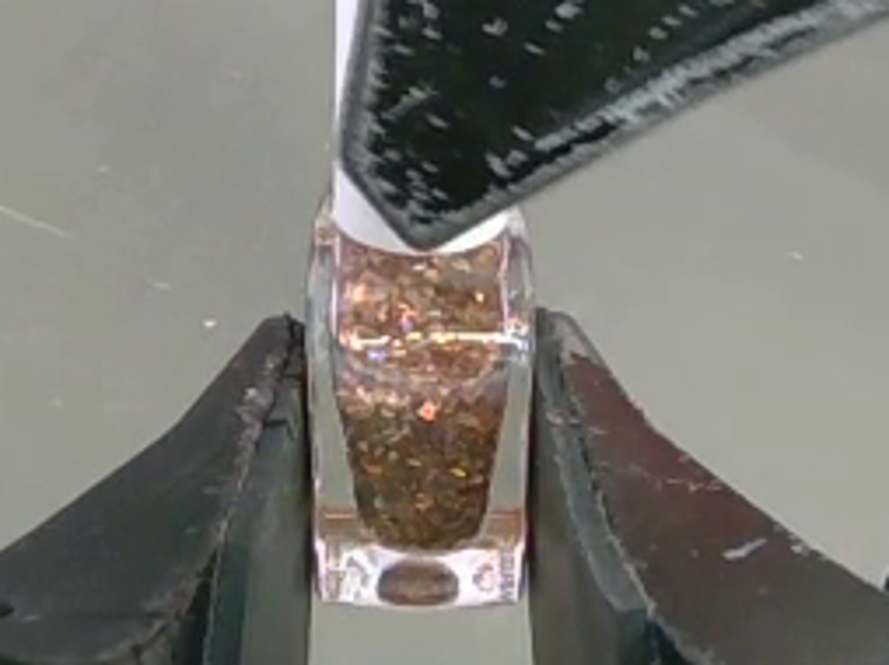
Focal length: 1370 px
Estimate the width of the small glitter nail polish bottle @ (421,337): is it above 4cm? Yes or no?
No.
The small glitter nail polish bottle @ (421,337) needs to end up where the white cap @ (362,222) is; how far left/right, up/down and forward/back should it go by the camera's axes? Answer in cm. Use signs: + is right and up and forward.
(-0.5, +1.0, +0.3)
